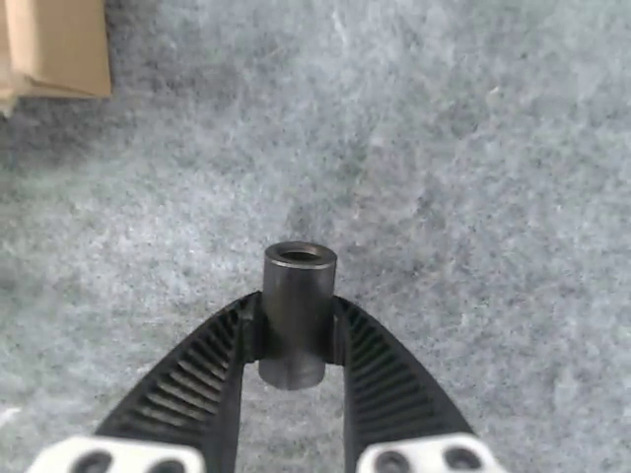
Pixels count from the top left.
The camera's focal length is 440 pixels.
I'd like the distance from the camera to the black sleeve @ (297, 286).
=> about 4.3 inches
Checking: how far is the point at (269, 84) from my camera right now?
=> about 5.1 inches
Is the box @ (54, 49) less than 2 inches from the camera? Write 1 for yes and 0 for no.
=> 0
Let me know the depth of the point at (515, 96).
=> about 5.1 inches
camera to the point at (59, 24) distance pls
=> about 4.0 inches
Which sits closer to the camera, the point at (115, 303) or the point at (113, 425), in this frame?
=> the point at (113, 425)
